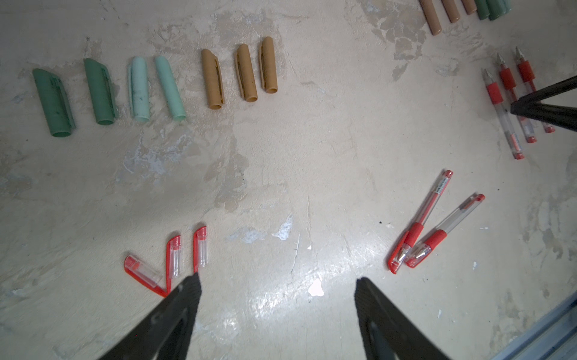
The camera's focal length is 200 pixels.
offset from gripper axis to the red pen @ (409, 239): Right: 0.163 m, down: 0.088 m.
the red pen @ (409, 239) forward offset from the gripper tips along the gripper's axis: 0.122 m.
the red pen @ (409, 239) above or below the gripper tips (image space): Above.
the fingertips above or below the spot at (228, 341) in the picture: Above.
